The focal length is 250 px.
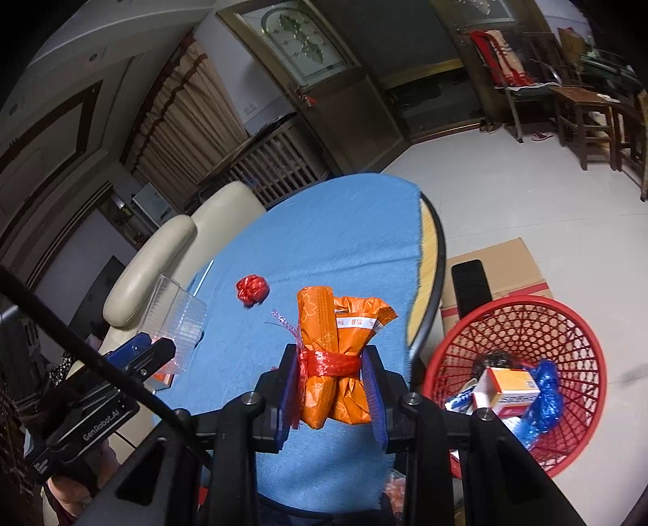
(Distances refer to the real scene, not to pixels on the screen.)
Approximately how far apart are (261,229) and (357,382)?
0.801 m

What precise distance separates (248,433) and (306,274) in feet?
1.419

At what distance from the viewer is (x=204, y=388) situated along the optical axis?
0.427 meters

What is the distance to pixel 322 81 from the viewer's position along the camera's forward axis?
1.540m

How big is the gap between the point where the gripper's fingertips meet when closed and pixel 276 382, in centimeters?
4.8

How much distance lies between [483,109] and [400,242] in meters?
2.502

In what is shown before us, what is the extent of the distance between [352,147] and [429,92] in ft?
3.925

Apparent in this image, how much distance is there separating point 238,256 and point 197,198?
3418mm

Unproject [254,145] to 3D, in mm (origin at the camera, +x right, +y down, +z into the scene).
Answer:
(-710, -1338, 2043)

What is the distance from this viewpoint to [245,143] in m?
2.085

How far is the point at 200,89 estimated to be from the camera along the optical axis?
2.055 meters

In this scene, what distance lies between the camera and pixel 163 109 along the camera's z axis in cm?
228.6

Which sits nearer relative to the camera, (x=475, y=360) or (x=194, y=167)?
(x=475, y=360)

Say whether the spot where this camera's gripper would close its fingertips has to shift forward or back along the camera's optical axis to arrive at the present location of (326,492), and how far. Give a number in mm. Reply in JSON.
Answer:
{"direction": "forward", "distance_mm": 78}

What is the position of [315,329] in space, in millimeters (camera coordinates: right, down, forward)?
(-6, 21, 116)

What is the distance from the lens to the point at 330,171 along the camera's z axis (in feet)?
7.456

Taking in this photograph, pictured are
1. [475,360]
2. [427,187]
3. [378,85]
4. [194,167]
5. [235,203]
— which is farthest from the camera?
[194,167]

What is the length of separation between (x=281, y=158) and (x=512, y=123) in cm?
233.5

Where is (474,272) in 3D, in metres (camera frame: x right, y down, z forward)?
(0.318, -0.027, 0.476)

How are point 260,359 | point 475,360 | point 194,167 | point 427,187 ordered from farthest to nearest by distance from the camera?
point 194,167, point 427,187, point 260,359, point 475,360

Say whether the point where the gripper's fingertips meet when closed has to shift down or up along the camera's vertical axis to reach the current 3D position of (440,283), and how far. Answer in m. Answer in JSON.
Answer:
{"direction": "up", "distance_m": 0.038}

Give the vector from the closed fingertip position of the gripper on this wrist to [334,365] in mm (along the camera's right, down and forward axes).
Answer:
(2, 0, -19)

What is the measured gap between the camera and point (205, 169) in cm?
314.0

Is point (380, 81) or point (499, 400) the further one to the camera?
point (380, 81)

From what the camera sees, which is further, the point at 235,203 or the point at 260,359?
the point at 235,203

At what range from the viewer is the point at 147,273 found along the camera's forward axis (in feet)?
2.425

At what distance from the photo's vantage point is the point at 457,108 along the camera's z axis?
1913 mm
